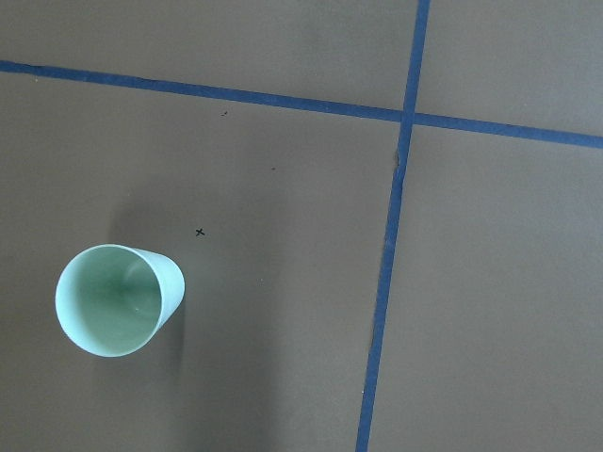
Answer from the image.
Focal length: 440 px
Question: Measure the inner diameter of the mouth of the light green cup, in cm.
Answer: 7.2

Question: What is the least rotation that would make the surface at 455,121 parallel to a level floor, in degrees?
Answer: 0

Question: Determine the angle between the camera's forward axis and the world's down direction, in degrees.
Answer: 2

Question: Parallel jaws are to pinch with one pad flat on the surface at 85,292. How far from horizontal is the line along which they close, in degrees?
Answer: 3

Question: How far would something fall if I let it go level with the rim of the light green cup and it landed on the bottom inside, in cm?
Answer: 8.0

